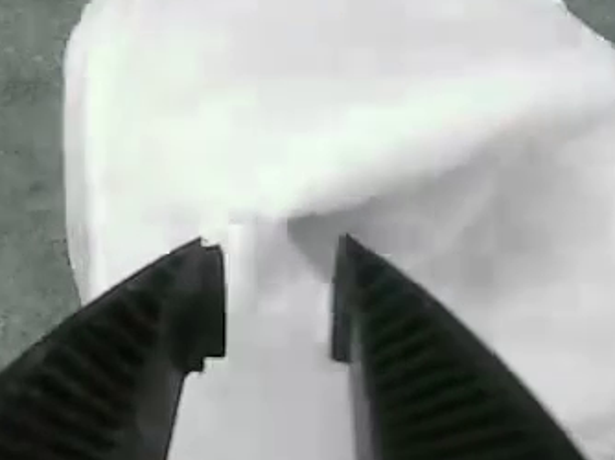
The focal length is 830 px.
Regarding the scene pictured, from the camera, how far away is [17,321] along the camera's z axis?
9.55 inches

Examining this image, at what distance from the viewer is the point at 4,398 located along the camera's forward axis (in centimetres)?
9.7

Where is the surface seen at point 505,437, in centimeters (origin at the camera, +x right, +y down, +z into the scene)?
(2.2, 2.2, 9.5)

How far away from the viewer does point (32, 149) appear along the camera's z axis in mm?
238

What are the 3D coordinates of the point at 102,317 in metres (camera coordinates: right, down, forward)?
(-0.028, 0.012, 0.113)

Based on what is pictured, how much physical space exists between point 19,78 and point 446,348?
0.172 m

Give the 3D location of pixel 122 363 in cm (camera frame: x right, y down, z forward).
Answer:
(-2.3, 1.7, 10.5)

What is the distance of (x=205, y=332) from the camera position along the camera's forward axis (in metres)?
0.129

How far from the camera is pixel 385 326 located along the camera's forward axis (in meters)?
0.114

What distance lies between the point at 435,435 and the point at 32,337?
6.93 inches

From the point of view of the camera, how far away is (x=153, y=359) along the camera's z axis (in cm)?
10.7

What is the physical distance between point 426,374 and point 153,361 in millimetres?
34

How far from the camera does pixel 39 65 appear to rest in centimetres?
23.5

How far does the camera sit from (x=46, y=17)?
0.768 ft

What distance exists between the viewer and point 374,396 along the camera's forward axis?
101mm
